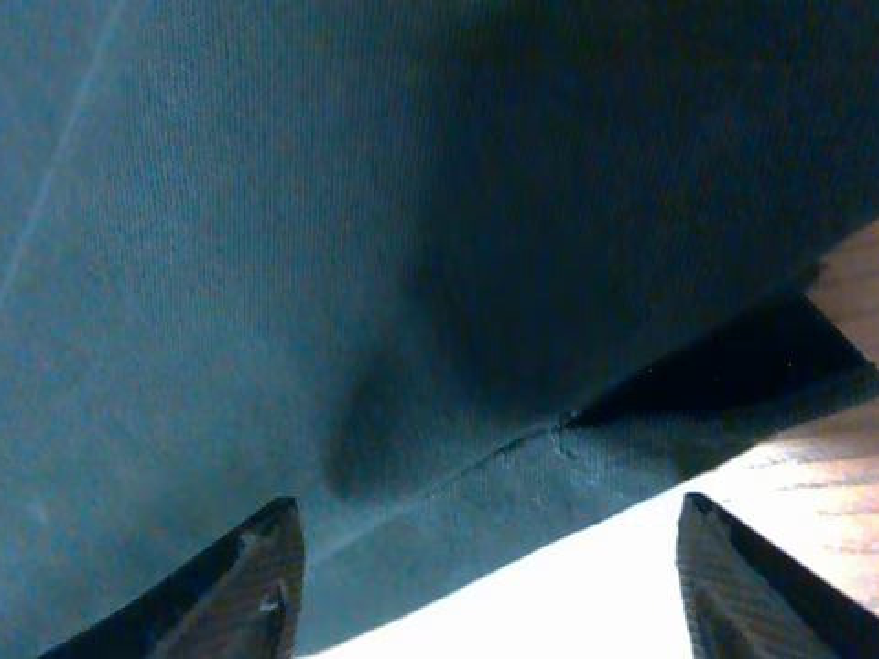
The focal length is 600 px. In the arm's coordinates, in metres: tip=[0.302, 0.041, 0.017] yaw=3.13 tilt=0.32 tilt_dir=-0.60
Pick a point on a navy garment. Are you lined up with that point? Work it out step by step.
Navy garment: pixel (326, 237)
Spot straight below the gripper: (520, 466)
Offset right in the image ≈ -0.040 m
Offset up in the image ≈ 0.045 m
Image right, in the arm's axes = (cos(yaw), sin(yaw)) = (cos(3.13), sin(3.13)) = (-1.000, 0.012)
Image up, in the arm's axes = (-sin(yaw), cos(yaw)) = (-0.012, -1.000)
Move = offset right · image right + offset up · image up = -0.040 · (-1.000, 0.012) + 0.045 · (-0.012, -1.000) = (0.039, -0.045) m
New position = tip + move = (0.302, 0.041) + (0.039, -0.045) = (0.341, -0.004) m
Distance to move = √(0.039² + (-0.045)²) = 0.060 m
Lined up (within 0.02 m)? 0.060 ≥ 0.02, so no
